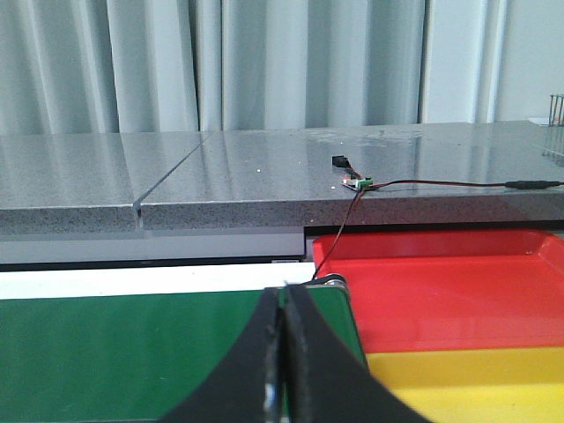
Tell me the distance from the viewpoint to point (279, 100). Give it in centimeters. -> 121.3 centimeters
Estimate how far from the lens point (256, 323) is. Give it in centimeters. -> 9.1 centimeters
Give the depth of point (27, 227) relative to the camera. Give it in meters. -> 0.587 meters
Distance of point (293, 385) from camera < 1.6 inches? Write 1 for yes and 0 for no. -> 0
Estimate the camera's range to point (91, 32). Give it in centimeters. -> 112.6 centimeters
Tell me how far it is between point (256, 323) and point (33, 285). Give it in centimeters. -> 59.1 centimeters
